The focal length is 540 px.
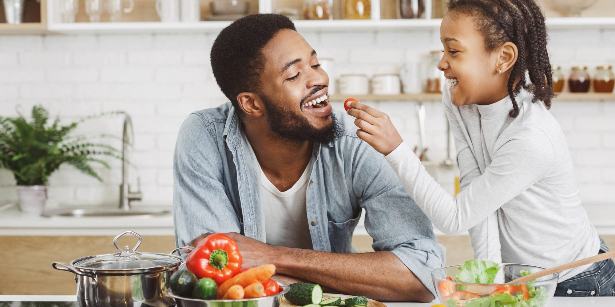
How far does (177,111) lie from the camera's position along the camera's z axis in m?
3.24

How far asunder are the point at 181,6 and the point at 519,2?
6.34ft

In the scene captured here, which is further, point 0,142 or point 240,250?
point 0,142

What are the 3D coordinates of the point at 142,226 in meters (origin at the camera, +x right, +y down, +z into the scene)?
(-0.80, 0.35, 2.60)

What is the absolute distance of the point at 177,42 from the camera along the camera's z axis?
3.21 metres

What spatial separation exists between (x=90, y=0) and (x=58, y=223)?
1.22 m

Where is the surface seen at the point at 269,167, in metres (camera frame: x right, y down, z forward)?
(-0.12, 0.05, 1.76)

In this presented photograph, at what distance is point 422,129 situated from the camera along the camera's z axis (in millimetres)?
3156

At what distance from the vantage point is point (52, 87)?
3.25m

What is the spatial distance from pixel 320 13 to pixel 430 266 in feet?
5.84

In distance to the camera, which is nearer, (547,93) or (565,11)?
(547,93)

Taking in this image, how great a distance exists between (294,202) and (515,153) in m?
0.70

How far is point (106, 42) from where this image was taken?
321 centimetres

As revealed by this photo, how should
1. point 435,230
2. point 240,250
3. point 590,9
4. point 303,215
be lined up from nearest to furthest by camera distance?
1. point 240,250
2. point 303,215
3. point 435,230
4. point 590,9

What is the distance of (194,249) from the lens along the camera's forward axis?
113 cm

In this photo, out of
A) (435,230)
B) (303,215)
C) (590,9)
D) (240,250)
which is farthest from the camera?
(590,9)

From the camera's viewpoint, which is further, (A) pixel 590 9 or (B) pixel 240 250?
(A) pixel 590 9

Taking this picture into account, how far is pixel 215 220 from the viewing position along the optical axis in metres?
1.58

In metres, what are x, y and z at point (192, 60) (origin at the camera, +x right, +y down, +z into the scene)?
(-0.68, -0.56, 3.22)

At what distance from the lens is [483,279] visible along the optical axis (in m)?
1.10

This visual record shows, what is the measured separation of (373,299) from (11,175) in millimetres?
2693

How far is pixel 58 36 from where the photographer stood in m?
3.22

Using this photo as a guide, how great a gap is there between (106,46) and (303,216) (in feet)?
6.78
